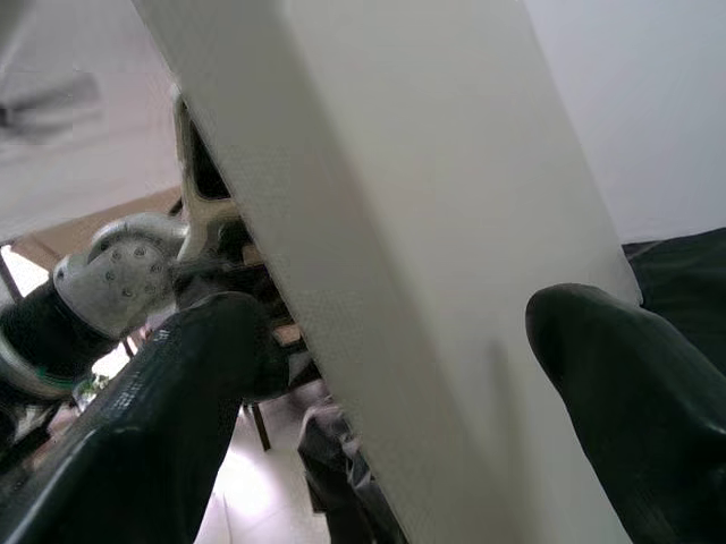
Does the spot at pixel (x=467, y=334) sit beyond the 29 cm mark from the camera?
No
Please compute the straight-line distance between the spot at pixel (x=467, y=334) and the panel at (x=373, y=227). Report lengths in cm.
The distance is about 4.0 cm.
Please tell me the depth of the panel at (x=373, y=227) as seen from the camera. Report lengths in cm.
It's 10.6 cm away.
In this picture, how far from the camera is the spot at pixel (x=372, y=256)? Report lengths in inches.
It's roughly 4.1 in from the lens.
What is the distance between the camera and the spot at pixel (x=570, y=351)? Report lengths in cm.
8.5 cm or so.
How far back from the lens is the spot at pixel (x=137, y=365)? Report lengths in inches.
It's roughly 2.6 in from the lens.
